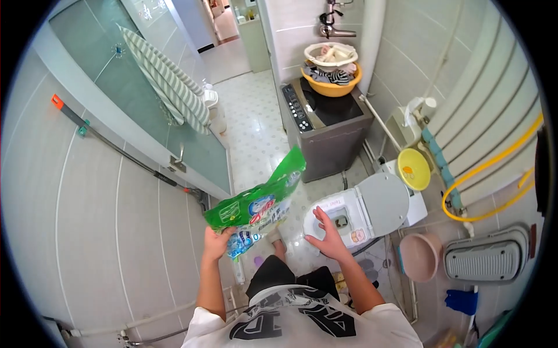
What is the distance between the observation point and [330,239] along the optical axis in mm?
448

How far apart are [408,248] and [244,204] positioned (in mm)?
1174

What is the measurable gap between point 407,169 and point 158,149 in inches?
50.91

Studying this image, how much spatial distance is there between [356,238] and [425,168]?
2.054 ft

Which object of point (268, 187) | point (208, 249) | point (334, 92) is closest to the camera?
point (268, 187)

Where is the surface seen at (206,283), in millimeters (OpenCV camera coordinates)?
(-181, 302, 384)

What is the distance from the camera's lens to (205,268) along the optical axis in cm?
39.2

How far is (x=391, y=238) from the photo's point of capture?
129.4cm

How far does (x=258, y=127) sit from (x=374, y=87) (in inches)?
51.70

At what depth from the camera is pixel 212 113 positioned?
5.872 ft

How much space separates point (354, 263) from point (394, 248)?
134.2 centimetres

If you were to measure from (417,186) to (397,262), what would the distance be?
3.044 ft

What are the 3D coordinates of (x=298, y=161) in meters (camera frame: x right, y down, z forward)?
(0.055, -0.019, 0.412)

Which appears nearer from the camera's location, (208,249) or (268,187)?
(268,187)

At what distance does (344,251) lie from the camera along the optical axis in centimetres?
41.9

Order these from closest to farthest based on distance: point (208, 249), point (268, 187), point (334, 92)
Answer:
point (268, 187) < point (208, 249) < point (334, 92)

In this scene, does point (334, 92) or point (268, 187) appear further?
point (334, 92)

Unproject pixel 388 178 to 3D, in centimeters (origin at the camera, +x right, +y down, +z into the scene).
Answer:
(61.7, 4.8, 83.2)

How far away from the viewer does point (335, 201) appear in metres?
1.15

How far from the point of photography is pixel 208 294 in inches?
14.68

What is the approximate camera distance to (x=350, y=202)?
113.2 centimetres

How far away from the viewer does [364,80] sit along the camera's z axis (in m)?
0.91
